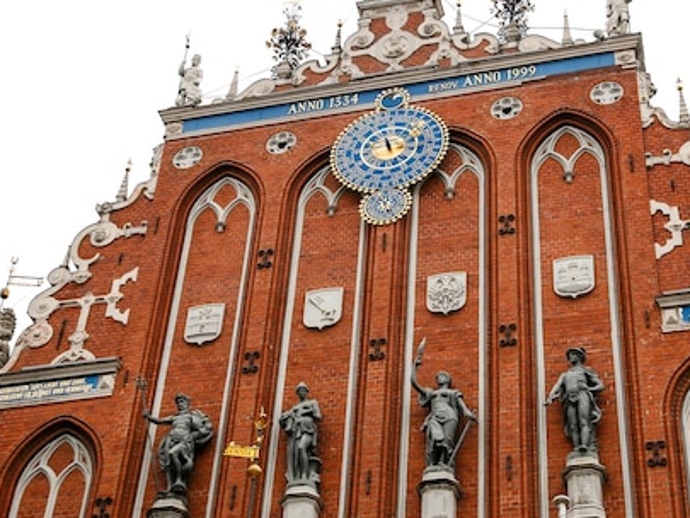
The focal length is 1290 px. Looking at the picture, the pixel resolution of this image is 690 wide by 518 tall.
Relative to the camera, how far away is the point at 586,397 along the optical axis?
12.9 m

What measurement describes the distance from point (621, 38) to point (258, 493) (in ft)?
23.6

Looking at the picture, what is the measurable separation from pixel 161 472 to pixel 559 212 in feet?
17.7

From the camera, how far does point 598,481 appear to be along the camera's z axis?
40.8 ft

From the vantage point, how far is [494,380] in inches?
541

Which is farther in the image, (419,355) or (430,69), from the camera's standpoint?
(430,69)

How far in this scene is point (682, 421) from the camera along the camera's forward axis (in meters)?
12.8

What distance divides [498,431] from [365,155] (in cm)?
444

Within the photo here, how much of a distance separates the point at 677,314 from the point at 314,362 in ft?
13.4

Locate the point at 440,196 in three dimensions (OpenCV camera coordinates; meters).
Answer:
(1.16, -0.76, 15.70)

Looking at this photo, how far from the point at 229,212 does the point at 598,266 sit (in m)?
4.94

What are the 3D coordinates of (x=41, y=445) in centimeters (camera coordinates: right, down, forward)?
(-347, 214, 1503)

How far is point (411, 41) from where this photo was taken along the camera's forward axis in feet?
57.1

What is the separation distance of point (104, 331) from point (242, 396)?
222 cm

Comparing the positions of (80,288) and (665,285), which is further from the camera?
(80,288)

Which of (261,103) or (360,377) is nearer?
(360,377)

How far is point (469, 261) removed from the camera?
48.9 ft

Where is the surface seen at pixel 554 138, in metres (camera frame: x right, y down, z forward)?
(2.56, -1.47, 15.75)

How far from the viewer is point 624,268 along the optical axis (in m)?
14.1

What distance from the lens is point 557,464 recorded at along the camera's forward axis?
12.9 metres

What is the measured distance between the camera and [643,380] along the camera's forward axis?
13.1 m
